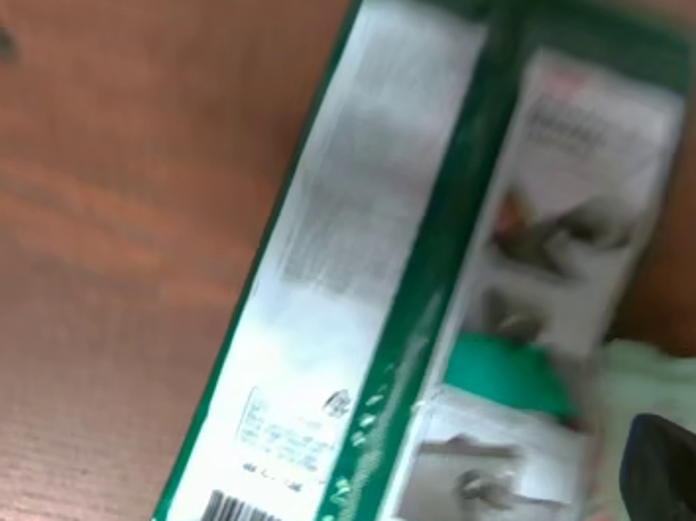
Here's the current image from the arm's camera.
The pale green packet located at (687, 390) vs the package located at (376, 490), closer to tool tip?
[1] the pale green packet
[2] the package
Answer:
2
